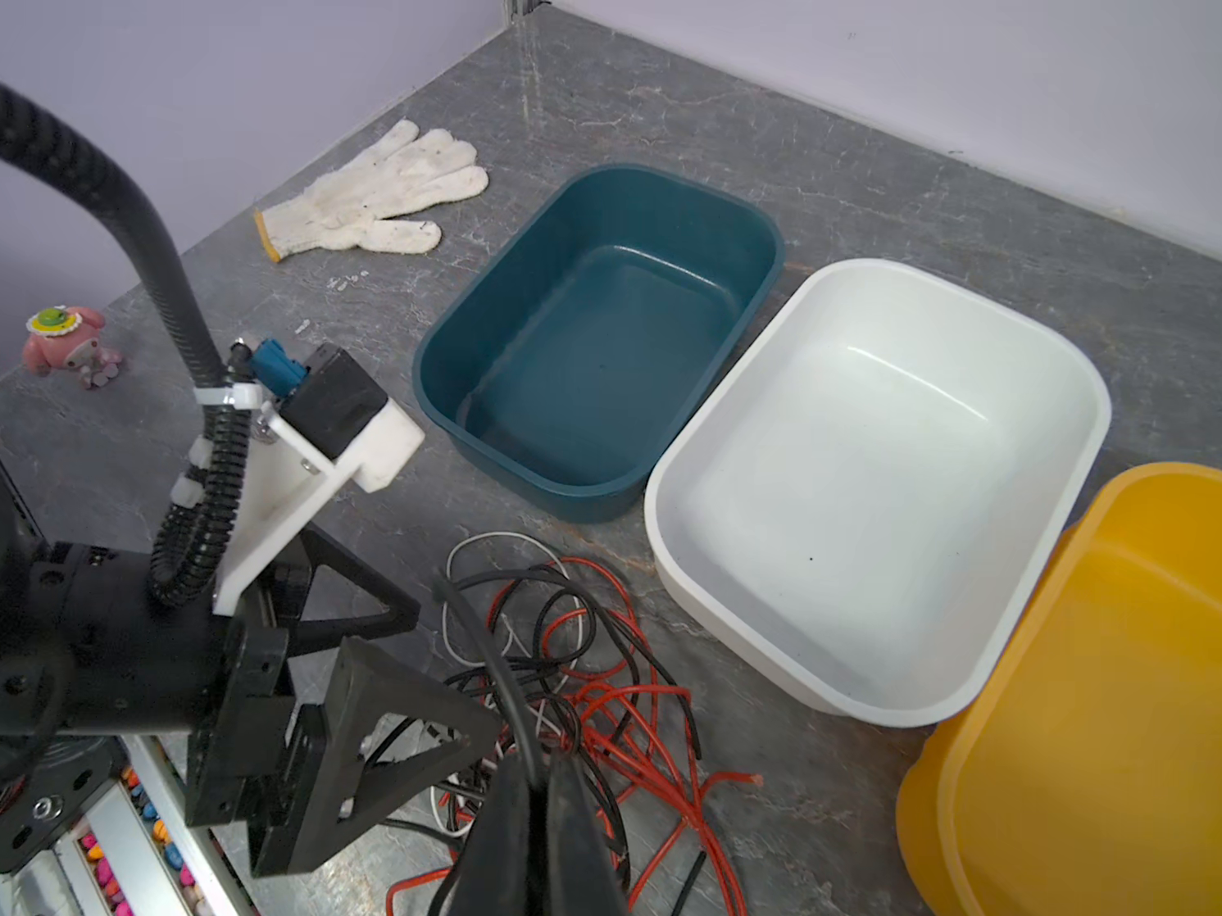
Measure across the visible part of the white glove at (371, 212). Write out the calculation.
Physical size ≈ 17.8 cm
Opposite edges: (315, 248), (474, 148)
Apparent size = √((474 − 315)² + (248 − 148)²) = 188 px
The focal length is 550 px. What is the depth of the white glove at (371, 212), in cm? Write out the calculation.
Depth = focal length × physical size / apparent size = 550 × 17.8 / 188 = 52.1 cm
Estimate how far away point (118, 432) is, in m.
0.42
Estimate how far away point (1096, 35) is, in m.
0.40
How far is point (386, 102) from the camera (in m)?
0.62
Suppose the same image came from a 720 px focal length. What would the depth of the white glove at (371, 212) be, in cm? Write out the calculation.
Depth = focal length × physical size / apparent size = 720 × 17.8 / 188 = 68.2 cm
